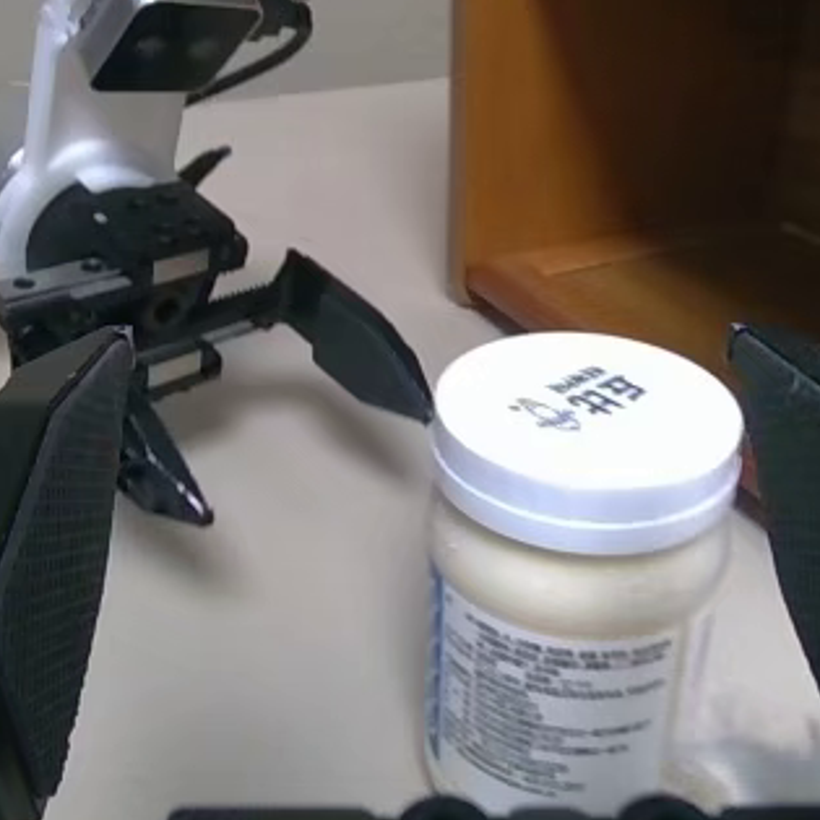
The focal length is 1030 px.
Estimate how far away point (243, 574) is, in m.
0.29
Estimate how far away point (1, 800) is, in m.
0.07
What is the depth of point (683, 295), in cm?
40.4
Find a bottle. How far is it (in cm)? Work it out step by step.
Location: (584, 446)
Edges: (432, 570), (721, 578)
Size in the image = √((721 - 432)² + (578 - 570)²) = 289 px
Real size ≈ 5.4 cm
Distance from the camera = focal length × real size / size in the image = 1030 × 5.4 / 289 = 19.2 cm
